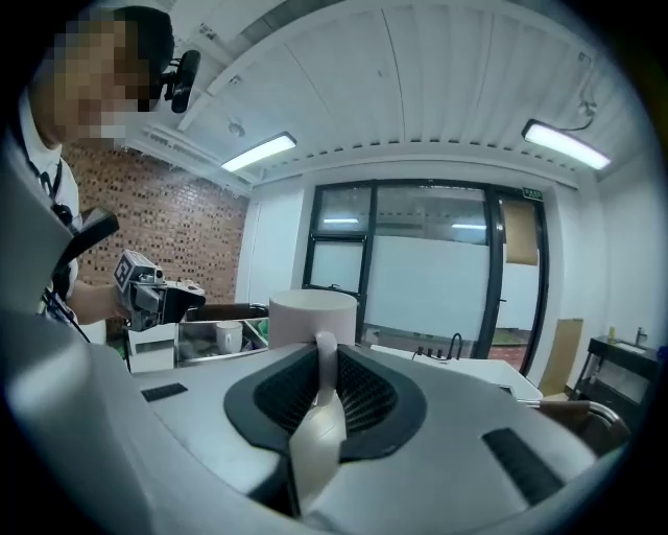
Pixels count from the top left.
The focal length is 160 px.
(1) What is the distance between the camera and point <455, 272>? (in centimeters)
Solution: The camera is 169.0 centimeters from point <455, 272>.
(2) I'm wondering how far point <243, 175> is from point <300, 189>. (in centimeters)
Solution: 105.7 centimeters or so.
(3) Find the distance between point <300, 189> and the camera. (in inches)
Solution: Roughly 89.5 inches from the viewpoint.
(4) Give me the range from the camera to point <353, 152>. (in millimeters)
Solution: 1842 millimeters from the camera.
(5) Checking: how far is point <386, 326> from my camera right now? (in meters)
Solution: About 1.986 meters.
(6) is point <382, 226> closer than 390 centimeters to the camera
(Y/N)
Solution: Y
